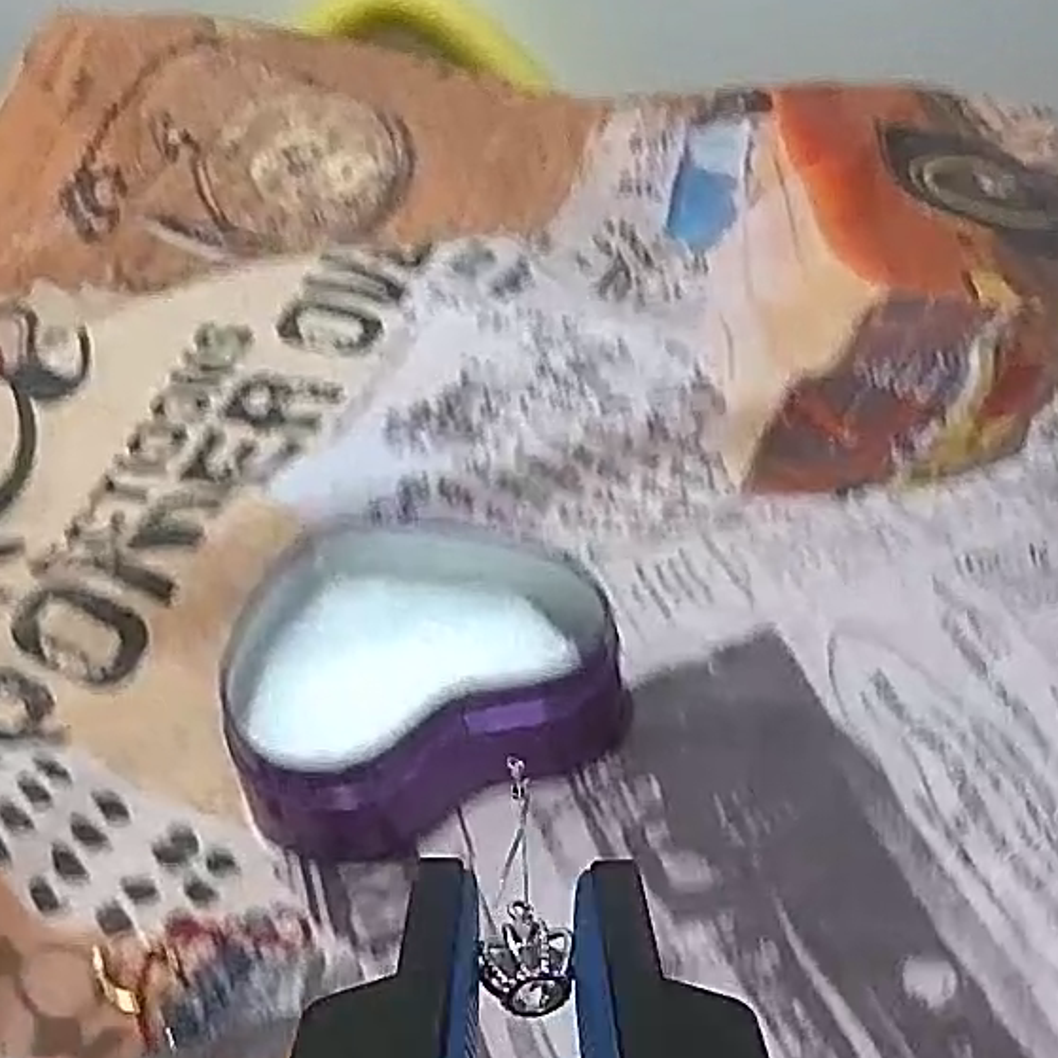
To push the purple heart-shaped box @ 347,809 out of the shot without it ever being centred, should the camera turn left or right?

right

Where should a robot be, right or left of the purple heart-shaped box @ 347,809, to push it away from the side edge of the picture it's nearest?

left

